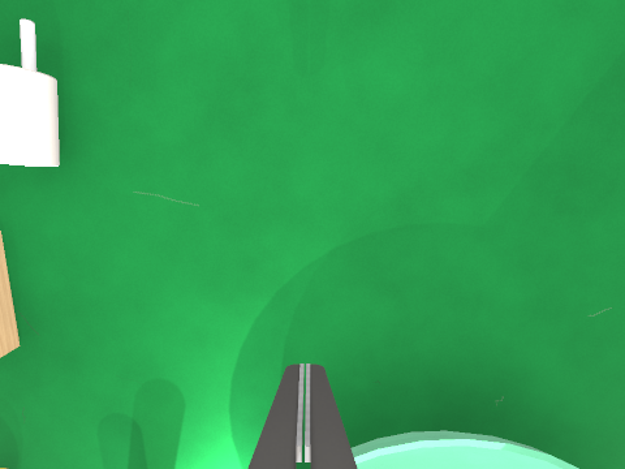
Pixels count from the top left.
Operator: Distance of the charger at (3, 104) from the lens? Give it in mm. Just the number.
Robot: 118
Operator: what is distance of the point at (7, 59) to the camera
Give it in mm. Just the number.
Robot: 136
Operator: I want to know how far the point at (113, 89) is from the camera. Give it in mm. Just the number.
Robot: 138
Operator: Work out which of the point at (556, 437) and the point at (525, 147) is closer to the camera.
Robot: point at (525, 147)
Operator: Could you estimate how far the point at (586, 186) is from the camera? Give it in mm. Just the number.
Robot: 147
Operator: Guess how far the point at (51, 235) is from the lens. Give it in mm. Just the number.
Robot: 150
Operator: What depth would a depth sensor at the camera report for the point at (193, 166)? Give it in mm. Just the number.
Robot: 144
